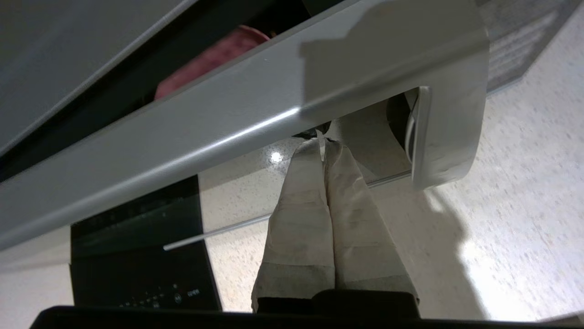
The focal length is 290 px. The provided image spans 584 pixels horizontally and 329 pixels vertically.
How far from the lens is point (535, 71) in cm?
29.2

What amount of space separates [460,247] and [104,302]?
0.56 m

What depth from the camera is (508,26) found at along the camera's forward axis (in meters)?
0.17

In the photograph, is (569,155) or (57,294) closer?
(569,155)

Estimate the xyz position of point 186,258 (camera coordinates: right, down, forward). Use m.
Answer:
(-0.161, 0.139, 0.440)

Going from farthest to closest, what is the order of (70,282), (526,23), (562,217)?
1. (70,282)
2. (562,217)
3. (526,23)

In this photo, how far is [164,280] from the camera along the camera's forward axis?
45.5 cm

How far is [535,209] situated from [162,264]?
1.601 ft

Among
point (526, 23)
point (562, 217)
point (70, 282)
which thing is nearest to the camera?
point (526, 23)

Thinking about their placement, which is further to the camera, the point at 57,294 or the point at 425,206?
the point at 57,294

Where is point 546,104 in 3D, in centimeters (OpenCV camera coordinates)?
(24.8, -6.0, 28.5)

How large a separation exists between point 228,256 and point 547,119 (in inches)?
15.82

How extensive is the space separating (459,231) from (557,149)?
0.12 meters

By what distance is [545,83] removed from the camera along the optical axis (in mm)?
288

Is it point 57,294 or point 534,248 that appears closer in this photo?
point 534,248

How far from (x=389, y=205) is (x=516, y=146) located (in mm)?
138

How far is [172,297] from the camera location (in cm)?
44.5

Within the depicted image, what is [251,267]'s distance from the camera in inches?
15.63

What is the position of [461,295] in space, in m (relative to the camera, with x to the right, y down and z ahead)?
(0.172, 0.132, 0.298)

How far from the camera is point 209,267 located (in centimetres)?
42.4

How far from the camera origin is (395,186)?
0.34 meters

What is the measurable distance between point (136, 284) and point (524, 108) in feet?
1.91

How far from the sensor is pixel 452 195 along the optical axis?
311mm
